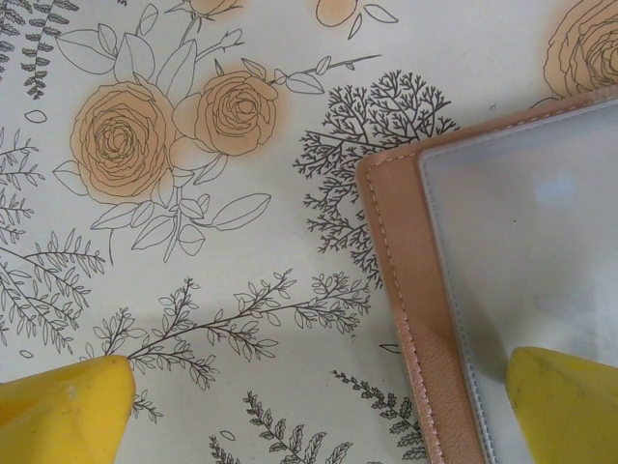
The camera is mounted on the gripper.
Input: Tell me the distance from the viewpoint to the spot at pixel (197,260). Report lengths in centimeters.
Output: around 12cm
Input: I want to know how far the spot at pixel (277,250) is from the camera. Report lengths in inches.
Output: around 4in
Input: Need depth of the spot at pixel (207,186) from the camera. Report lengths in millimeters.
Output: around 118mm
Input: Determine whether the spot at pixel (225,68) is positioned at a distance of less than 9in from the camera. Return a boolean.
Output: true
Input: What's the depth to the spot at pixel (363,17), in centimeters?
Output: around 11cm
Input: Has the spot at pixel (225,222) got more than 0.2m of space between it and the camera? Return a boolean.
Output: false
